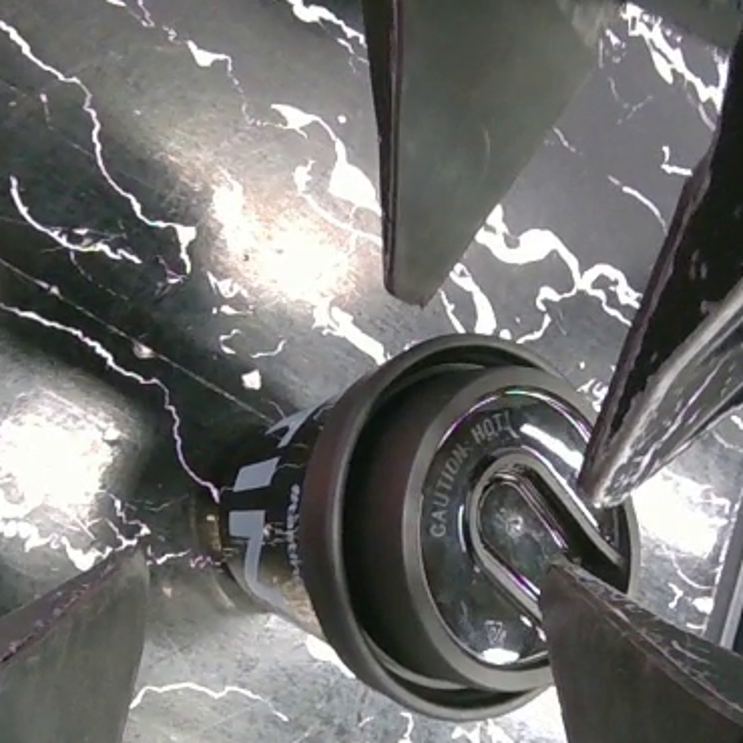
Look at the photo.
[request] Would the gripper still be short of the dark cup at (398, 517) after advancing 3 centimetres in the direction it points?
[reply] No
